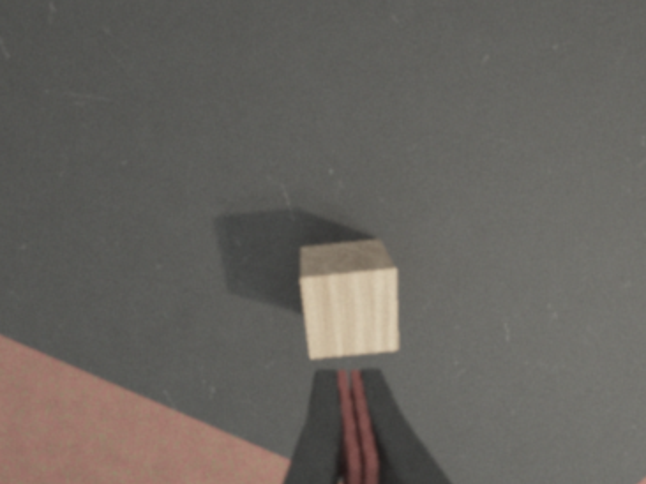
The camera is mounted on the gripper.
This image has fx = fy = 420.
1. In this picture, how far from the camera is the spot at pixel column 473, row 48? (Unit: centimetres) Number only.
23.8
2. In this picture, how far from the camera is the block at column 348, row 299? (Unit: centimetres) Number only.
22.6
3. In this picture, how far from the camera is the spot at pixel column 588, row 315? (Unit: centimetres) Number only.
29.3
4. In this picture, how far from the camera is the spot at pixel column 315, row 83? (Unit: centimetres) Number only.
24.0
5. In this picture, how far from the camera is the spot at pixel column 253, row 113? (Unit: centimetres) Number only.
24.3
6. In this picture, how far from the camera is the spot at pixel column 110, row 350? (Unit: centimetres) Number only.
28.7
